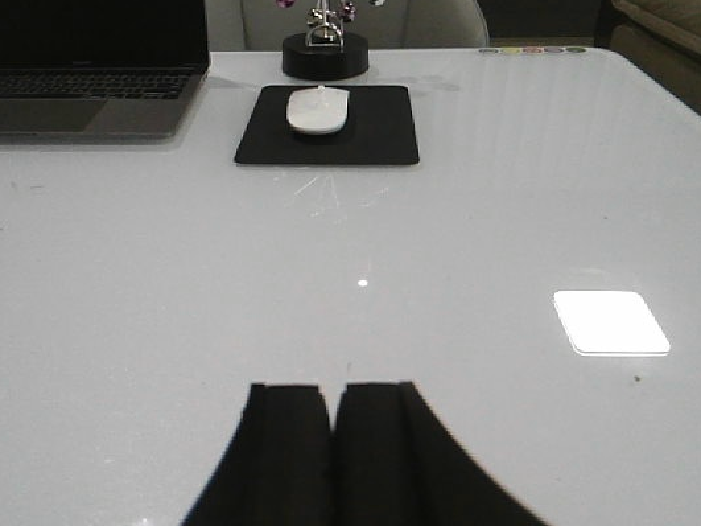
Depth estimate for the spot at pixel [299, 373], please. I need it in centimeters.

Maybe 35.0 centimeters.

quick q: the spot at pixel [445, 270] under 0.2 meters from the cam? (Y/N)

N

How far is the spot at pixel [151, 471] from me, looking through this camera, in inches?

About 11.6 inches.

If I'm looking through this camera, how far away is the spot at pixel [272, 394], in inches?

Roughly 4.3 inches from the viewpoint.

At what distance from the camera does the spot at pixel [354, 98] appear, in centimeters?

Its depth is about 70.0 centimeters.

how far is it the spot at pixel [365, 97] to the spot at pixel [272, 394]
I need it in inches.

Best guess: 24.7 inches.

